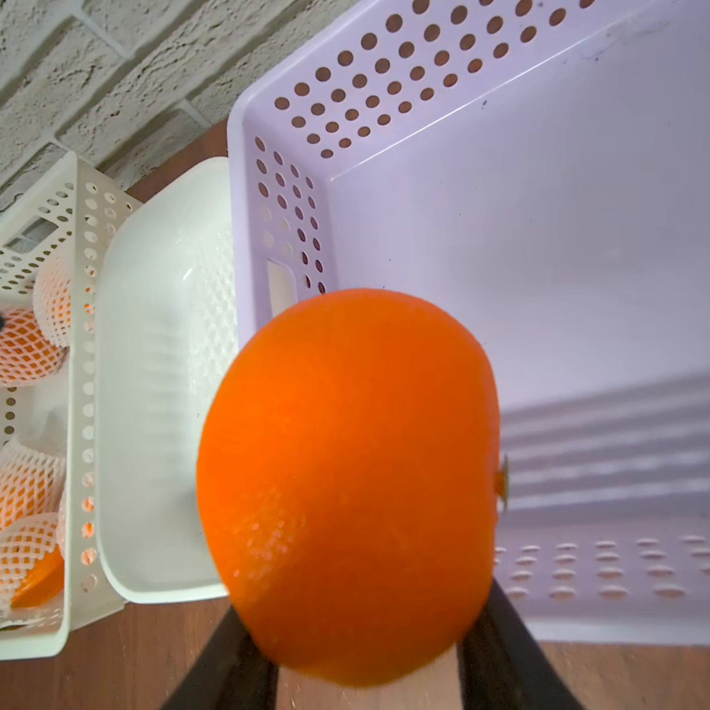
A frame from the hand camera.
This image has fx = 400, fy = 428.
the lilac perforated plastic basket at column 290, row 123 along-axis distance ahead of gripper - 21 centimeters
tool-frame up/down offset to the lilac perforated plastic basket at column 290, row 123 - up 9 centimeters
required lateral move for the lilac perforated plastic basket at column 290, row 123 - left
